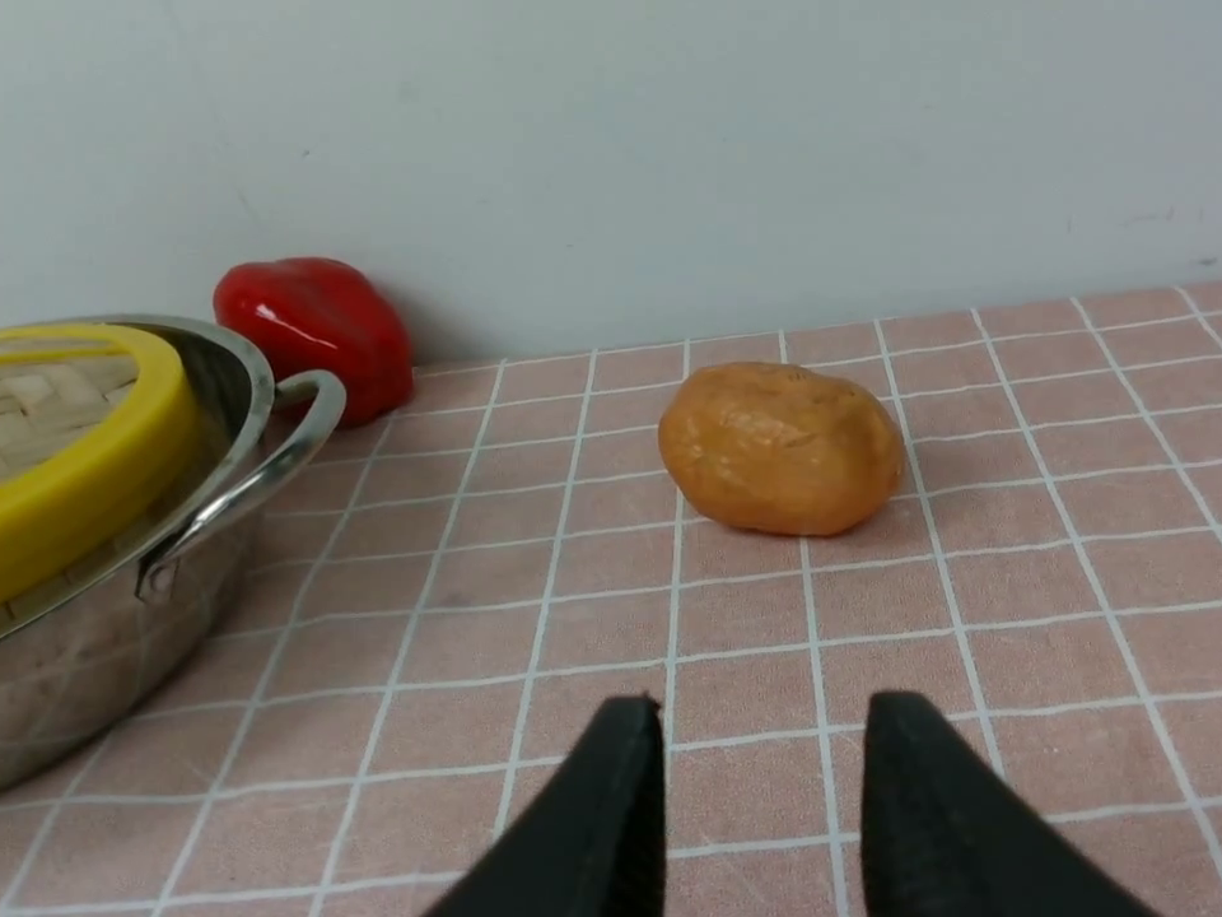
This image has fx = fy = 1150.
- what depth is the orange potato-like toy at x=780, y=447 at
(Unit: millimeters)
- 408 mm.
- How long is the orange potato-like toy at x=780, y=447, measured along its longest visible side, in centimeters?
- 9.4 cm.
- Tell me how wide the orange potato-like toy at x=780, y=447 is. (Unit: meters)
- 0.063 m.
